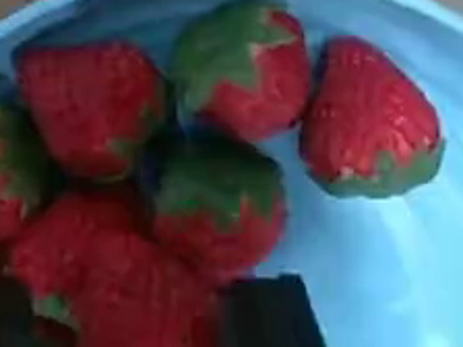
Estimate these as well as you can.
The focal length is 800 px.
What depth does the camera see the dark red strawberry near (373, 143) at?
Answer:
0.168 m
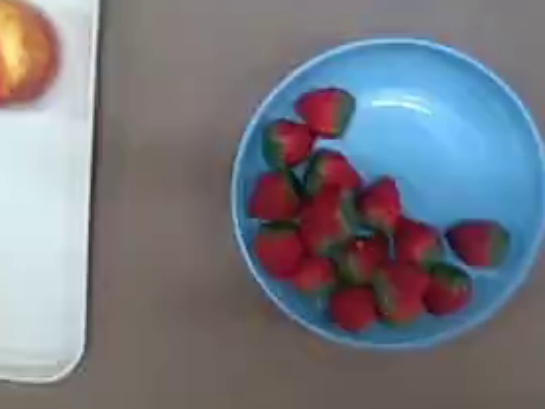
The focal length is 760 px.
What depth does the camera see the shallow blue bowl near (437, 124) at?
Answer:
0.482 m
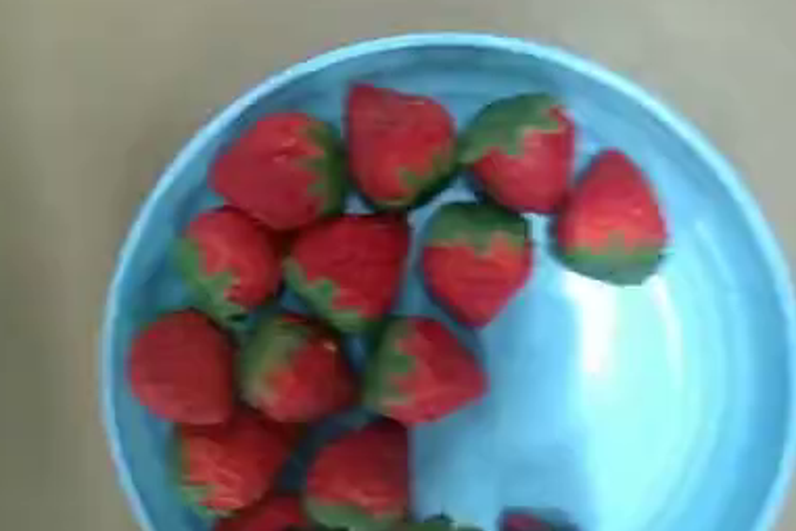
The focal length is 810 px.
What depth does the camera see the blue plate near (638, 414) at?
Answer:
0.246 m
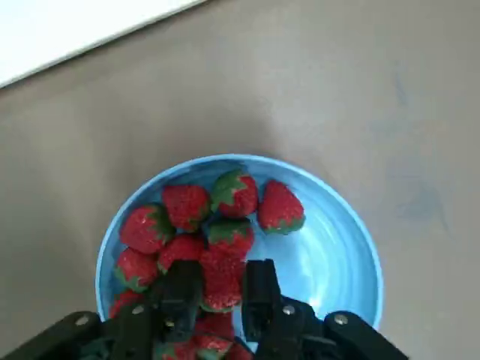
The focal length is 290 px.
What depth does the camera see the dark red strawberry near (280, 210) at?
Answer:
0.181 m
